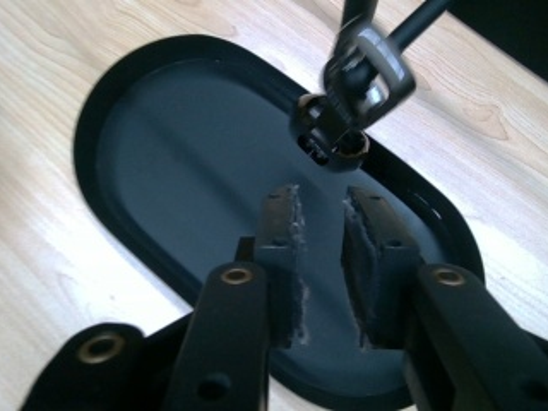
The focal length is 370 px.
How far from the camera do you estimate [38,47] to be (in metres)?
0.302

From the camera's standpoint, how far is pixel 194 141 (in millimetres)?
277

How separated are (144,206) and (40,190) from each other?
0.081 metres

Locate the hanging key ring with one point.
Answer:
[357,91]

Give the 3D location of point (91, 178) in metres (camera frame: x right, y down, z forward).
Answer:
(-0.132, -0.019, 0.276)

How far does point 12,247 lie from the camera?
0.903 ft

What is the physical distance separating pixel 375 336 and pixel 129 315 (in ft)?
0.732

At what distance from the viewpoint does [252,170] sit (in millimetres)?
270

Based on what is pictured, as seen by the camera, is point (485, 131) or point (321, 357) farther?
point (485, 131)

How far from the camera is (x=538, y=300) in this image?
24.3 cm

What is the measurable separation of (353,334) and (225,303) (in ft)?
0.664

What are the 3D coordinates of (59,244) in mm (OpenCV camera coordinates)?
(-154, 28, 273)

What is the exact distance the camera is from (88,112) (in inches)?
10.56

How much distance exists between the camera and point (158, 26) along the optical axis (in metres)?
0.298

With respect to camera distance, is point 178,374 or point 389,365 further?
point 389,365

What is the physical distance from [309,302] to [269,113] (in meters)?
0.138

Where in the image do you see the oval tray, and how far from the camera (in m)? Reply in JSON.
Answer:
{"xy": [151, 172], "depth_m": 0.275}

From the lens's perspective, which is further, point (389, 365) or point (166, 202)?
point (166, 202)

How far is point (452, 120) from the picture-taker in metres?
0.269
